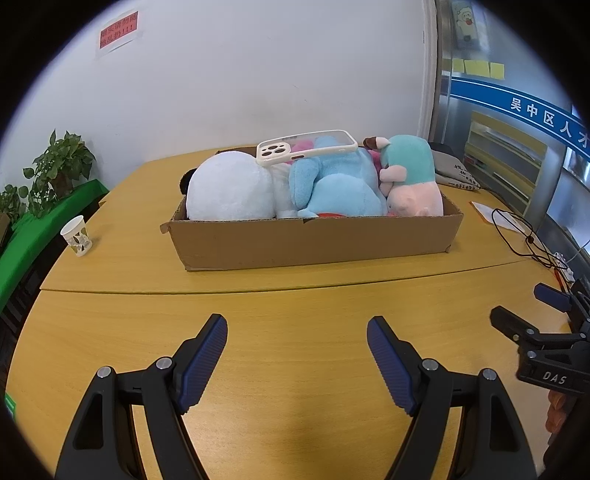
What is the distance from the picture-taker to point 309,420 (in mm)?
168

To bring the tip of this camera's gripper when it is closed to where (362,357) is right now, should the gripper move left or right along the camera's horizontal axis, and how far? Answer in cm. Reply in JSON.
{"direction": "right", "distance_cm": 7.1}

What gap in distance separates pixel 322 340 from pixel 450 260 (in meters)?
0.270

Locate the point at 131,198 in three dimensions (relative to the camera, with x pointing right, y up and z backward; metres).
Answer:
(-0.487, 0.169, -0.528)

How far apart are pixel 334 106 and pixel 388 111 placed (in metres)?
0.249

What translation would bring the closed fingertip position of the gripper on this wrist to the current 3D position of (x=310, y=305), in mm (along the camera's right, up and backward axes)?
(17, -26, -141)

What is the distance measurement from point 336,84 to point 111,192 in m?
0.956

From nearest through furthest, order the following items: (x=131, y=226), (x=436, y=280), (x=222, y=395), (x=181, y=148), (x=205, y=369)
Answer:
(x=205, y=369) < (x=222, y=395) < (x=436, y=280) < (x=131, y=226) < (x=181, y=148)

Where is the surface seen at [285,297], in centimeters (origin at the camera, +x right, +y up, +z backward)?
(-1.3, -5.2, -28.0)

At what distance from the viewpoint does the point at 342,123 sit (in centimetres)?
83.2

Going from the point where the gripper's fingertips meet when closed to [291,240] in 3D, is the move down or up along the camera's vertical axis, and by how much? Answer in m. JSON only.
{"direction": "up", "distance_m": 0.054}

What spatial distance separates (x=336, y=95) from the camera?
0.747m

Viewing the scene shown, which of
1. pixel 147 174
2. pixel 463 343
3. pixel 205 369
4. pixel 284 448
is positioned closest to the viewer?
pixel 205 369

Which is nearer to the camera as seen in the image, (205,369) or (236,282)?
(205,369)

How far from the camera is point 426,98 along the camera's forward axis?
738mm

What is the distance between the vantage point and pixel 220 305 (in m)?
0.269

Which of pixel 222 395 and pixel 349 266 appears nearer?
pixel 222 395

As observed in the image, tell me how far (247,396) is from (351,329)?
135 millimetres

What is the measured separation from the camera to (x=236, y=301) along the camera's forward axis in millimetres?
275

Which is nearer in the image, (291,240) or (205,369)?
(205,369)

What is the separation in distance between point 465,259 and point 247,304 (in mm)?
375

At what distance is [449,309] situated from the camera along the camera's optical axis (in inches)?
10.05

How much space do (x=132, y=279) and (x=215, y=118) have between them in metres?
0.753

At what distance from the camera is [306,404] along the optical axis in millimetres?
181

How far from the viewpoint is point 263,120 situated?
793mm

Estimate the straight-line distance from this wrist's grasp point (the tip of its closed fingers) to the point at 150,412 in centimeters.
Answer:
9.6

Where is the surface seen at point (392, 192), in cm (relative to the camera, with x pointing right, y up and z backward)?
(15.5, 10.0, -33.2)
